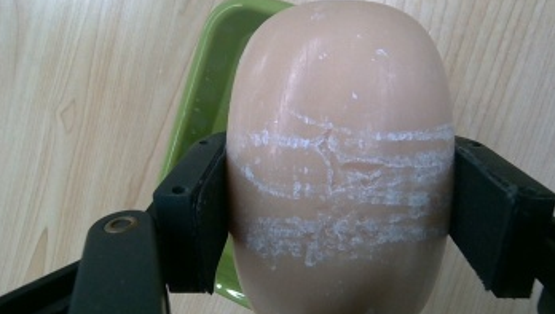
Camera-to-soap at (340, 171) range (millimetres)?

64 millimetres

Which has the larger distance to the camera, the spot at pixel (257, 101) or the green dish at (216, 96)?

the green dish at (216, 96)

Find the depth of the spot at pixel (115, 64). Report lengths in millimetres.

204 millimetres

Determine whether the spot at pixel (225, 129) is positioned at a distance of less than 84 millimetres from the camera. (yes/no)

no

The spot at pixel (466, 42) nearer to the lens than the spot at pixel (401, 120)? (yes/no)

no

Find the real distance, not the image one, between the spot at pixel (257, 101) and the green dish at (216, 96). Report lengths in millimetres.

92 millimetres

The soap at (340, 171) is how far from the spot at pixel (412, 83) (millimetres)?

22 millimetres

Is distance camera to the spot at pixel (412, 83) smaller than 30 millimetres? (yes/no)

no

